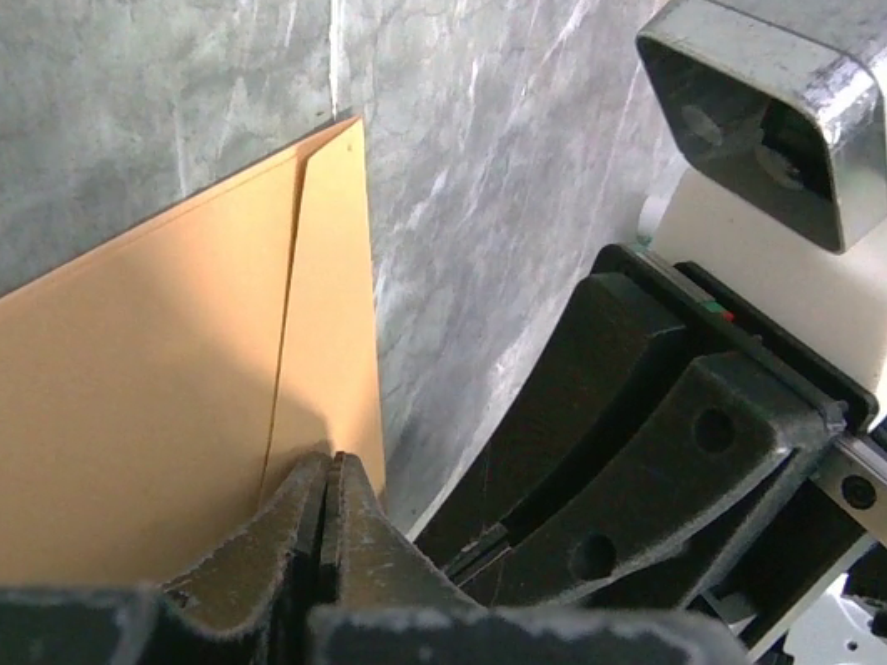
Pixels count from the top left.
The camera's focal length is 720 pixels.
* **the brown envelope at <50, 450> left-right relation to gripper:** Left
